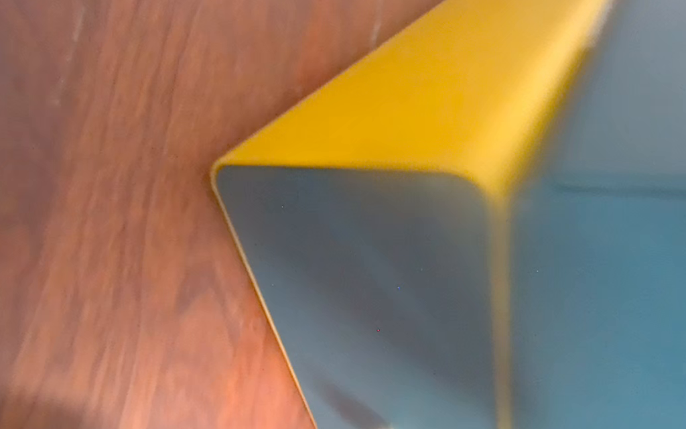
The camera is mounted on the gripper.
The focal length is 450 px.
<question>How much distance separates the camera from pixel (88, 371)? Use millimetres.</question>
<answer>It's about 98 millimetres away.</answer>
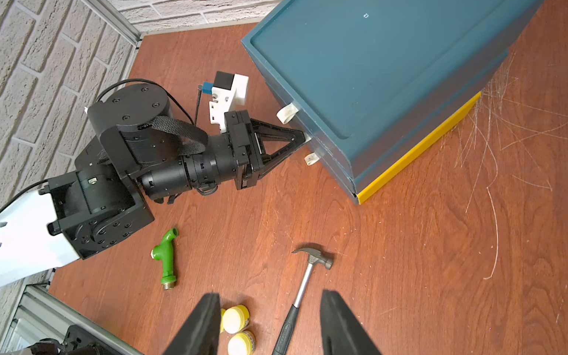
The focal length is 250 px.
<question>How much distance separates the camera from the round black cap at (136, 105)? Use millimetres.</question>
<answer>It's about 222 millimetres away.</answer>
